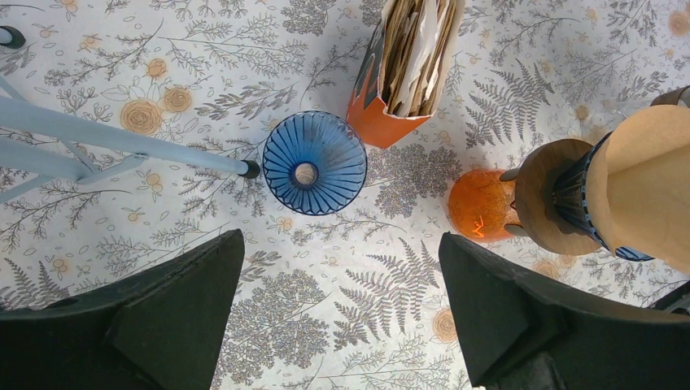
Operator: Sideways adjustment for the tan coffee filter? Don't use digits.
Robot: right by twenty-two centimetres
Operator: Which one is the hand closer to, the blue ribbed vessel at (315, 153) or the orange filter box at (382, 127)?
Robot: the orange filter box
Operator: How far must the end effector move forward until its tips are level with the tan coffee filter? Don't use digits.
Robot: ten centimetres
